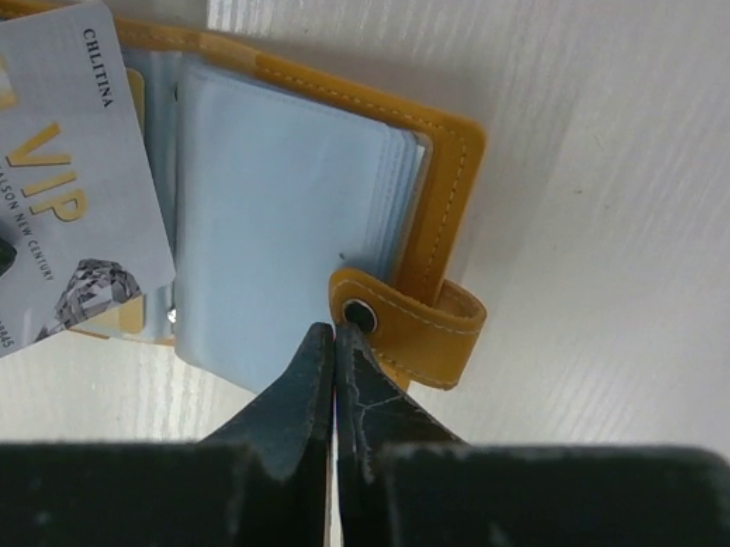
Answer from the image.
pixel (462, 364) z distance from camera: 14.4 cm
depth to pixel (428, 169): 13.2 cm
farther target (pixel (404, 384), pixel (523, 283)): Pixel (523, 283)
line length pixel (539, 242) to pixel (523, 283): 1.4 cm
nearer the camera, pixel (539, 242) or pixel (134, 62): Pixel (134, 62)
pixel (443, 345) z-depth: 14.0 cm
